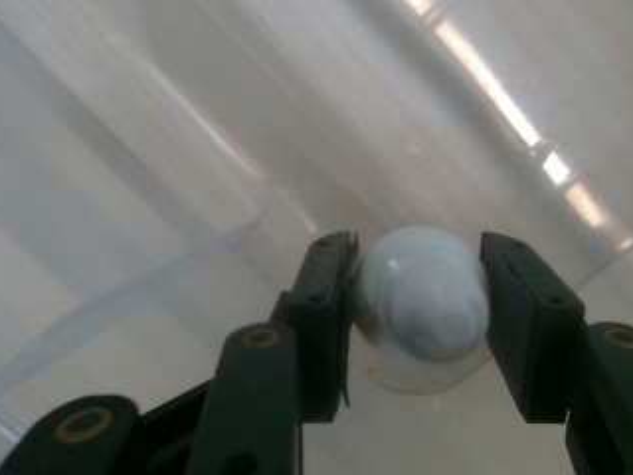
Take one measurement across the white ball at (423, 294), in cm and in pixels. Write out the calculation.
Real size ≈ 2.8 cm
Edges: (423, 226), (423, 361)
Size in the image = 361 − 226 = 135 px
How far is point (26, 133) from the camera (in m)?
0.144
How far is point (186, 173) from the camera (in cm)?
14.6
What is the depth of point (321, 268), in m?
0.088
